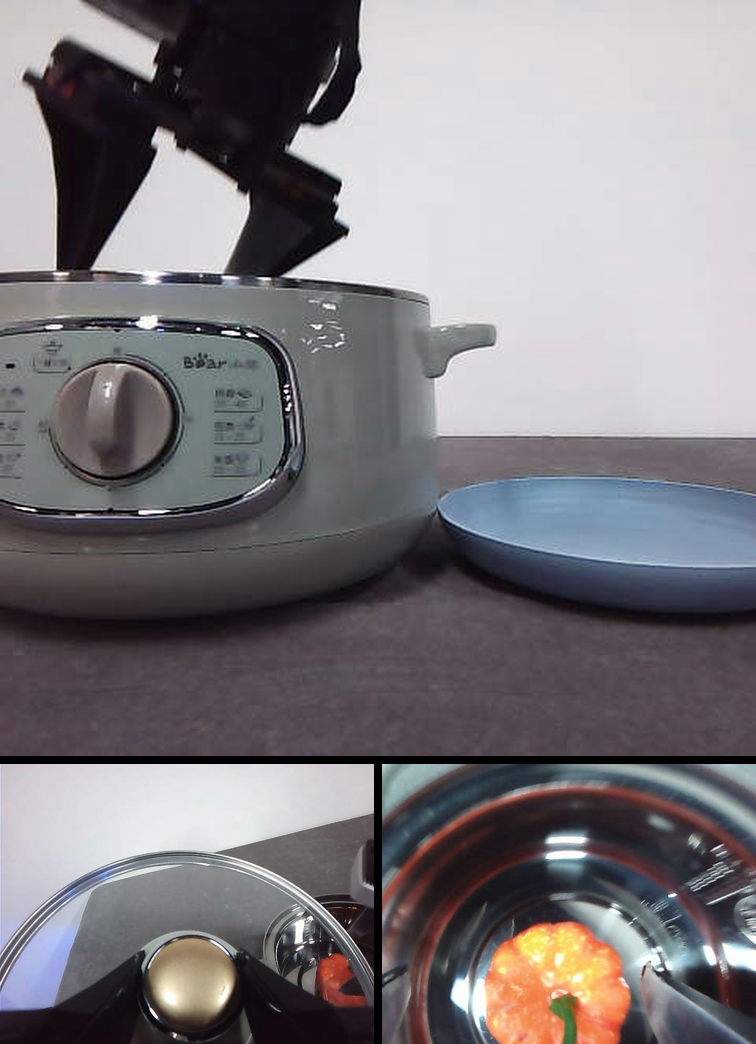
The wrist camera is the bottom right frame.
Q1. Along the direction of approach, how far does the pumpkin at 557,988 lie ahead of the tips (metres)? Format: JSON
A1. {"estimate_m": 0.013}

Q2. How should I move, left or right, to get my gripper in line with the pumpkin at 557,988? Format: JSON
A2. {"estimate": "right"}

